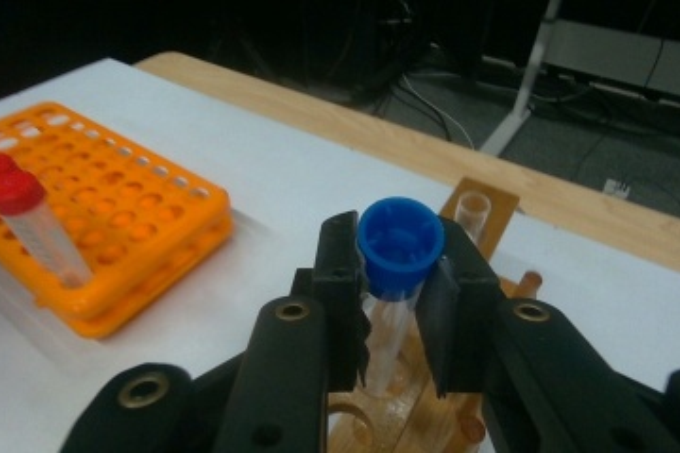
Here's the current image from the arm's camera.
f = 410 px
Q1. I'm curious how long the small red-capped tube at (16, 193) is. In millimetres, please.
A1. About 71 mm.

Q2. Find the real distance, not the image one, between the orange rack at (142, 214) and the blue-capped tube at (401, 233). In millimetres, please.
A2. Around 244 mm, point to point.

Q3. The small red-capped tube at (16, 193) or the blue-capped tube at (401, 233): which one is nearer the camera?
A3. The blue-capped tube is the nearer one.

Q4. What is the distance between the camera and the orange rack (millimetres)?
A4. Estimated at 276 mm.

